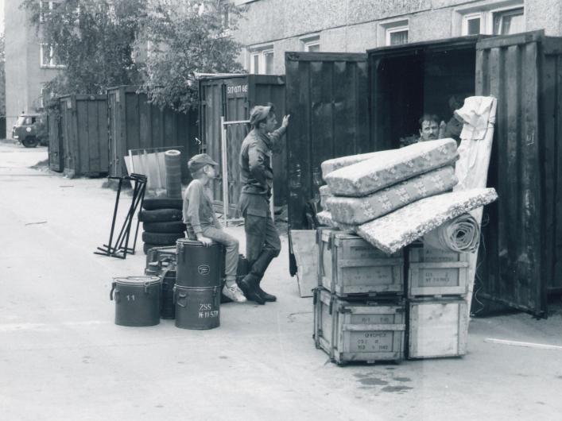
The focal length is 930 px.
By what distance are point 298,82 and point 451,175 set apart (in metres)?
4.11

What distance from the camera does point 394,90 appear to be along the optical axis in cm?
1211

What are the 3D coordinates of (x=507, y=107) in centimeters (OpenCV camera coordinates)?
(211, -96, 865)

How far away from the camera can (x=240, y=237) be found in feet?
49.7

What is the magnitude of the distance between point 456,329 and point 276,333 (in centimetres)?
183

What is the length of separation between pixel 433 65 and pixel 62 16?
20.6 meters

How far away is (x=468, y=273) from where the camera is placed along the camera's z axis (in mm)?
7842

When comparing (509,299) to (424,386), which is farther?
(509,299)

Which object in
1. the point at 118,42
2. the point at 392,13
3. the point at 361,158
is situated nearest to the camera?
the point at 361,158

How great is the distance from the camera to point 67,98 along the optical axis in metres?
27.2

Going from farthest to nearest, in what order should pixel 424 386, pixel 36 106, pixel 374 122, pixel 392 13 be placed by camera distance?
pixel 36 106
pixel 392 13
pixel 374 122
pixel 424 386

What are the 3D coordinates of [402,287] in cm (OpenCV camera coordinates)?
(99, 62, 757)

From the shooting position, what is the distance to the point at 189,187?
9618 mm

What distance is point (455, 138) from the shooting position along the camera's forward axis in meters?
10.4

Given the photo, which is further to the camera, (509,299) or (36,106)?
(36,106)

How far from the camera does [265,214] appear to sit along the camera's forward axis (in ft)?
32.8

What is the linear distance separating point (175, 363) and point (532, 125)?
3.76 meters

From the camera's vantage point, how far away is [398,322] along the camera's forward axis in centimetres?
753

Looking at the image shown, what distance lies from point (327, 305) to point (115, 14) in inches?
947

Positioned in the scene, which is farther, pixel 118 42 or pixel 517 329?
pixel 118 42

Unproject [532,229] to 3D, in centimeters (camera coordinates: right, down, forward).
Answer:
(228, 18, 839)

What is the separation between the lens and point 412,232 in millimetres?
6942

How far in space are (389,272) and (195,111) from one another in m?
16.8
